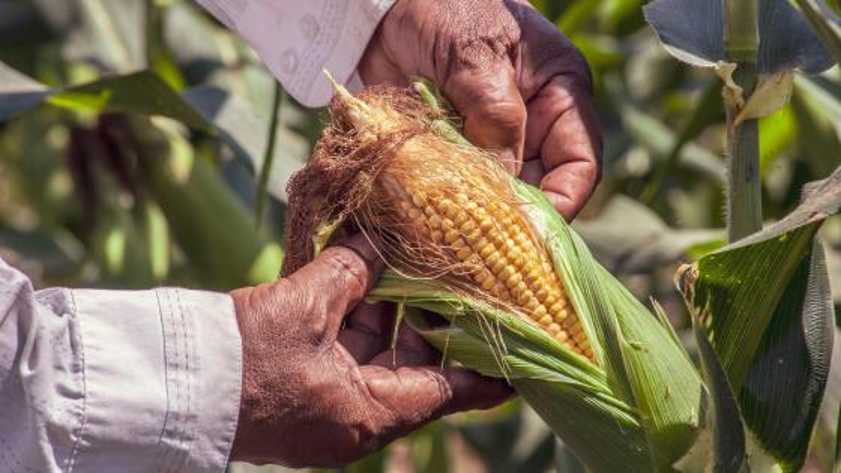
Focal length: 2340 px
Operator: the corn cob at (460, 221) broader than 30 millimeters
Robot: yep
